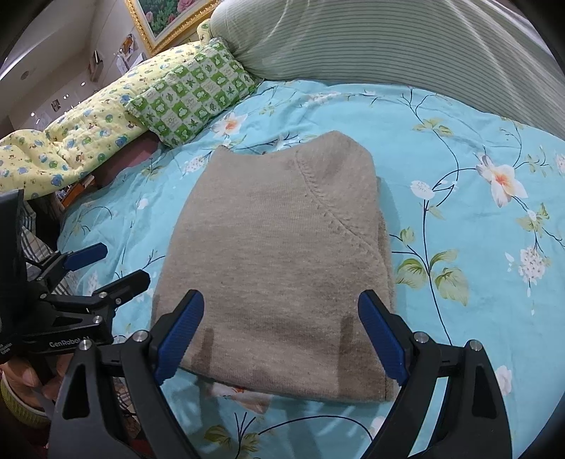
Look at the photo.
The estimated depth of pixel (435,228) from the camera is nineteen centimetres.
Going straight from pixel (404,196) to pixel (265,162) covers seventeen centimetres.
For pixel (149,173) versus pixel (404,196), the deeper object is pixel (149,173).
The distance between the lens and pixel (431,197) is twenty-one centimetres.
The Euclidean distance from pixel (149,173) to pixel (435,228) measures fifty-seven centimetres.
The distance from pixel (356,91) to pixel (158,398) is fifty-two centimetres.
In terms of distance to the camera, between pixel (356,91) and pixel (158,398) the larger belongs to pixel (356,91).
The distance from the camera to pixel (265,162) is twenty-six centimetres.
